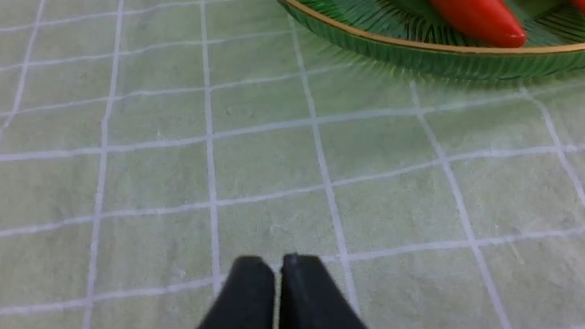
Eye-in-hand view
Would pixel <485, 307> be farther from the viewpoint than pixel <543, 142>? no
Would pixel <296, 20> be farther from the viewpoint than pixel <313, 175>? yes
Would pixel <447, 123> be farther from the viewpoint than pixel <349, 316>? yes
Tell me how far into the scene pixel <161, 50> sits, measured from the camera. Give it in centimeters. Its depth is about 37.6cm.
